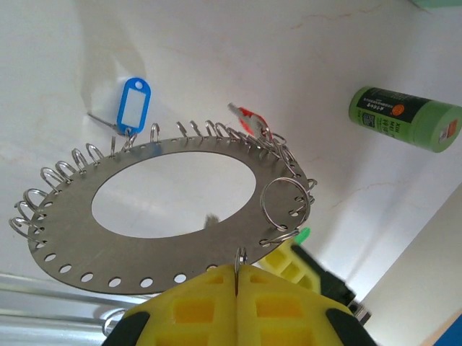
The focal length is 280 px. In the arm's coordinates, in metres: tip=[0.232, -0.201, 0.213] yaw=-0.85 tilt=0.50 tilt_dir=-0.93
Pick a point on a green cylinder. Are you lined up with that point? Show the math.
Green cylinder: pixel (427, 124)
Where the gripper would land: (129, 124)
Error right in the picture ≈ 0.265 m
Error up in the picture ≈ -0.018 m
Picture right, in the arm's axes = (cos(yaw), sin(yaw)) = (cos(-0.85), sin(-0.85)) = (0.660, -0.751)
Picture up, in the arm's axes = (-sin(yaw), cos(yaw)) = (0.751, 0.660)
Move = error right * picture right + error up * picture up = 0.265 * (0.660, -0.751) + (-0.018) * (0.751, 0.660) = (0.161, -0.211) m
New position = tip + move = (0.232, -0.201) + (0.161, -0.211) = (0.393, -0.412) m
Distance to move = sqrt(0.161^2 + (-0.211)^2) = 0.265 m
Lined up (within 0.02 m)? 0.265 >= 0.02, so no
